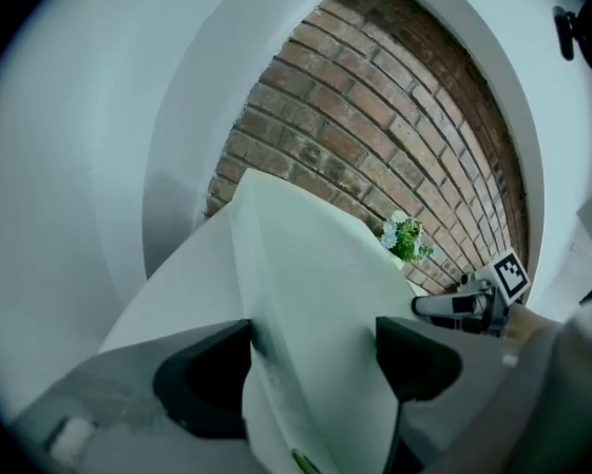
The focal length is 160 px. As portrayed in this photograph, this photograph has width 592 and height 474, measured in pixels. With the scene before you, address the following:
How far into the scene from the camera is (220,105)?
0.760 ft

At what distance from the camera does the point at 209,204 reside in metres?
0.39

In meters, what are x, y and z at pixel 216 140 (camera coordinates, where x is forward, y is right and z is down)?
(0.297, -0.173, -0.205)

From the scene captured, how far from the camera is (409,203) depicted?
0.38m

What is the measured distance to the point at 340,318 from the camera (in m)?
0.09

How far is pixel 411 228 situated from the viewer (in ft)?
1.01

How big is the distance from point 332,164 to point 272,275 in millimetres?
331

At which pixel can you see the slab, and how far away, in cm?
(318,304), 8.8 cm

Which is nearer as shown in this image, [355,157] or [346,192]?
[355,157]

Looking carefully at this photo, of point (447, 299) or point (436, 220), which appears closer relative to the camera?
point (447, 299)

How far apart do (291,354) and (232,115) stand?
406 mm

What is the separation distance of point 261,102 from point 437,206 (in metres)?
0.55

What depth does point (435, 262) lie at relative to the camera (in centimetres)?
47.7

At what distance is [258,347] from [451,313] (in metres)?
0.21

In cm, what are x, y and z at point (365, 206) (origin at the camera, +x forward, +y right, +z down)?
(38.7, 18.1, -8.1)

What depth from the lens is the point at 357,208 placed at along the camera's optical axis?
391 mm

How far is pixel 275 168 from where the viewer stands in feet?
1.15
